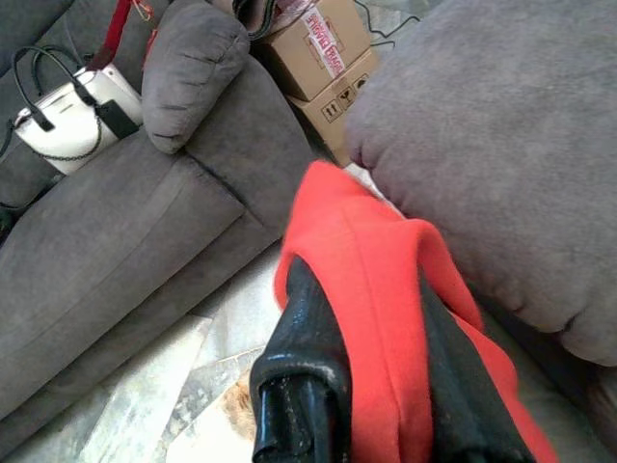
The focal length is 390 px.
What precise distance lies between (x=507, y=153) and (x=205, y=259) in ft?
2.65

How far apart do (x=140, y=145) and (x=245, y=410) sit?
0.64 meters

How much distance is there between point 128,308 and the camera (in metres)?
0.91

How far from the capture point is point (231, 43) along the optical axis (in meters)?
0.68

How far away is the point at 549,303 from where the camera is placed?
0.19m

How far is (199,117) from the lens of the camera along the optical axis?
28.11 inches

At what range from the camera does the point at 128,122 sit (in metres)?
0.98

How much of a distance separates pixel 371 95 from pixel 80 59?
1.04 metres

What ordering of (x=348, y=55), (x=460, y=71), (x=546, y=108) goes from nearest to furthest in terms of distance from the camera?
1. (x=546, y=108)
2. (x=460, y=71)
3. (x=348, y=55)

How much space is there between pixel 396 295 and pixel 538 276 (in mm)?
165

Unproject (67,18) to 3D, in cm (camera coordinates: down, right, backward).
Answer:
(-56.0, -63.5, -104.5)

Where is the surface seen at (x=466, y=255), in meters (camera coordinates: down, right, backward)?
(0.016, 0.092, -0.218)

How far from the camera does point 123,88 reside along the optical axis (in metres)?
0.97

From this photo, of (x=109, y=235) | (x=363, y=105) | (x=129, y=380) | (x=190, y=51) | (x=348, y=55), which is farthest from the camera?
(x=129, y=380)

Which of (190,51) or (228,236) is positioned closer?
(190,51)

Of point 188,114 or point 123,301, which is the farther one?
point 123,301

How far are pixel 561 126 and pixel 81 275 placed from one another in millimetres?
892

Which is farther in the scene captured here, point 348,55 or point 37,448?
point 37,448

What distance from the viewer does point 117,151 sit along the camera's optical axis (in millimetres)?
935

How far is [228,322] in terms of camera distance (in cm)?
101.6

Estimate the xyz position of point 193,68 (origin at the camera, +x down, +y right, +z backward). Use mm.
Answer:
(-274, -191, -673)

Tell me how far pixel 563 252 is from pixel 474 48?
0.13 metres

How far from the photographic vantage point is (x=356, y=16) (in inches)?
35.91
